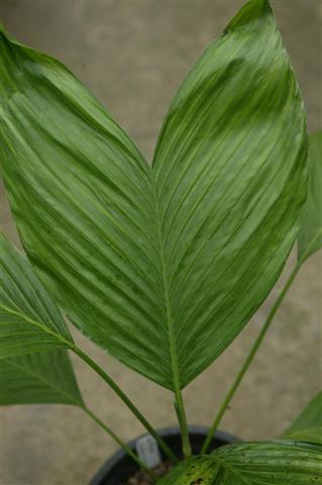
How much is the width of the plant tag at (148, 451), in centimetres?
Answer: 1.9 cm.
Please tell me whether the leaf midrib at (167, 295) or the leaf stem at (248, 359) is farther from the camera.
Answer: The leaf stem.
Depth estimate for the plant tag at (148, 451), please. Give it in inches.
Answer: 37.0 in.
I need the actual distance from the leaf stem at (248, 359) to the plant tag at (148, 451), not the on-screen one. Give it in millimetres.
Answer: 174 mm.
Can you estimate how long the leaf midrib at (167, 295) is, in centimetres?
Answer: 15.4 cm.
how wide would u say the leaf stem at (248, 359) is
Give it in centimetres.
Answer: 0.5 cm.
